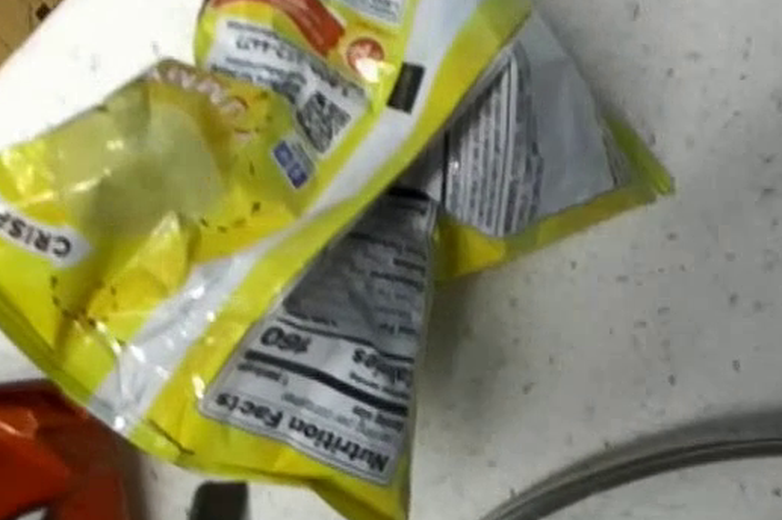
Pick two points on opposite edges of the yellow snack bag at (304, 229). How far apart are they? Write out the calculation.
Actual span ≈ 12.4 cm
Edges: (103, 422), (531, 13)
Apparent span = √((531 − 103)² + (422 − 13)²) = 592 px
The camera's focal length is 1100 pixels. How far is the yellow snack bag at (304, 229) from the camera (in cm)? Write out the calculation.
Distance from the camera = focal length × actual span / apparent span = 1100 × 12.4 / 592 = 23.0 cm
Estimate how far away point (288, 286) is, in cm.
21.7
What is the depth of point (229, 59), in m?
0.225
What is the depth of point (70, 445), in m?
0.277
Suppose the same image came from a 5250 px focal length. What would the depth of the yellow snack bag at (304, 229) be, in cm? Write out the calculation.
Distance from the camera = focal length × actual span / apparent span = 5250 × 12.4 / 592 = 110.0 cm
